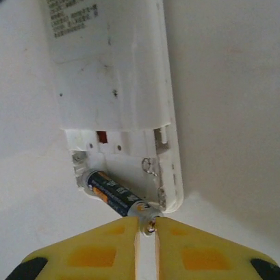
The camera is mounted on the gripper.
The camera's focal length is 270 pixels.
(1) How far does the camera sit from pixel (272, 33)?
Solution: about 75 mm
(2) Let me check the distance from pixel (146, 97) to the remote control at (112, 72).
Solution: about 15 mm
(3) What's nearer the camera in this picture, pixel (226, 260) or the remote control at (112, 72)?
Solution: pixel (226, 260)
(4) How far from pixel (226, 260) is pixel (97, 108)?
Solution: about 64 mm
(5) How far into the scene is pixel (199, 111), counting from the camera?
Solution: about 94 mm
